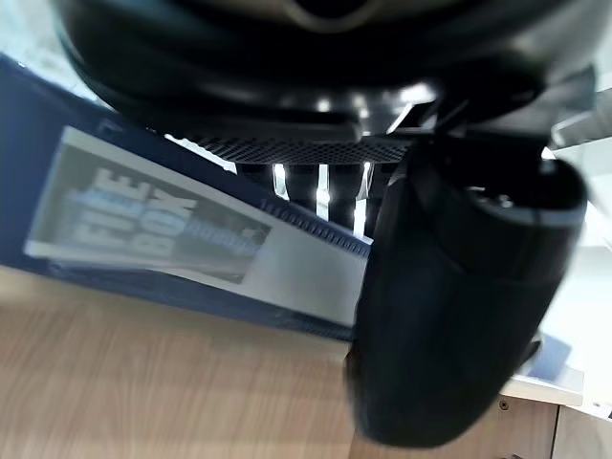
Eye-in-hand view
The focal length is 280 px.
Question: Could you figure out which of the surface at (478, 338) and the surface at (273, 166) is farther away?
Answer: the surface at (273, 166)

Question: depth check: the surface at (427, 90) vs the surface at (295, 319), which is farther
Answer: the surface at (295, 319)

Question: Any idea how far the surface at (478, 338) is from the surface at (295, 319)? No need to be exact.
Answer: 5 cm

